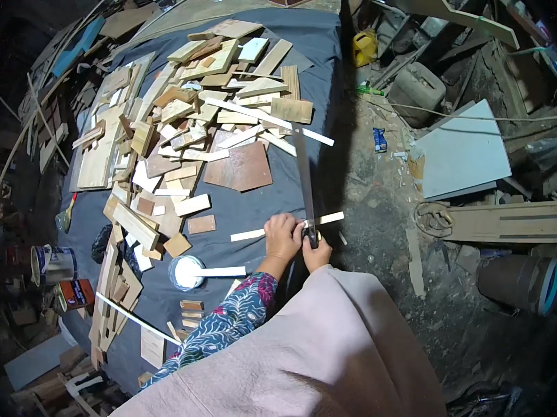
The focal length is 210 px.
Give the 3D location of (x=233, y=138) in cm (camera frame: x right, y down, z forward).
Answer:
(-11.7, -18.5, 53.4)

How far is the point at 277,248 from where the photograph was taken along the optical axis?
47.0cm

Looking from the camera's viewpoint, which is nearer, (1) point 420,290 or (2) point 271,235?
(2) point 271,235

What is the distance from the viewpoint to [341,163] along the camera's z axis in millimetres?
1252

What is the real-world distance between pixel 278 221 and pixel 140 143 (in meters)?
0.463

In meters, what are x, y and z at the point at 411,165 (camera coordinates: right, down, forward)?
(0.829, -0.267, 1.128)

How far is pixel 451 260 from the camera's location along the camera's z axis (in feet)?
3.516

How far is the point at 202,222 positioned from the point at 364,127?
119.0 cm

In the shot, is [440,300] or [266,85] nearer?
[266,85]

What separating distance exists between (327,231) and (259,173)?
2.630 feet

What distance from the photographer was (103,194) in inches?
25.13

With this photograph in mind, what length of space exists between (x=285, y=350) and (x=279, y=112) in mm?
528

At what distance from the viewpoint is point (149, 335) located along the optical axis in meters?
0.512

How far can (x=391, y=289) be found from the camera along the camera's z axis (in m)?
1.151

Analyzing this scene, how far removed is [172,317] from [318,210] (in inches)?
36.61

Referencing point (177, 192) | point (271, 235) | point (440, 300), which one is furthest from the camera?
point (440, 300)

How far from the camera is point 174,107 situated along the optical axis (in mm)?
523

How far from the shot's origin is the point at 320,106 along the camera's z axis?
54.1 cm

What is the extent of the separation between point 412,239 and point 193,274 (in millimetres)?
1237

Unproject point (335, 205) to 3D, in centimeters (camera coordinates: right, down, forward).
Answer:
(32.6, -1.8, 120.4)

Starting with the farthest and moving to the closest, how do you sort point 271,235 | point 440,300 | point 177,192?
1. point 440,300
2. point 177,192
3. point 271,235

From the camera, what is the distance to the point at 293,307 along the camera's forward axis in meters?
0.367
